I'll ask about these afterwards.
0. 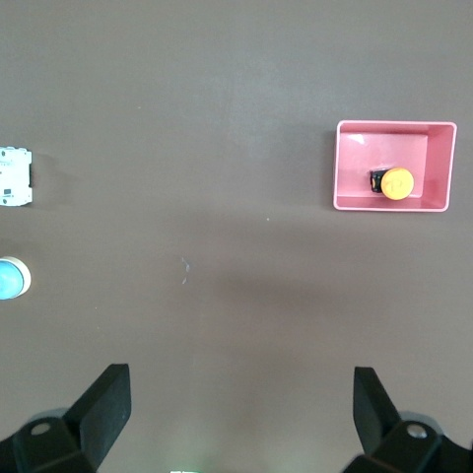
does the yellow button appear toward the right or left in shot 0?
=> right
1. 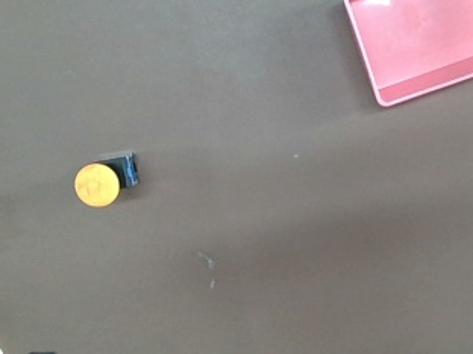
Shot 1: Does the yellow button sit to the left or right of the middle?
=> left
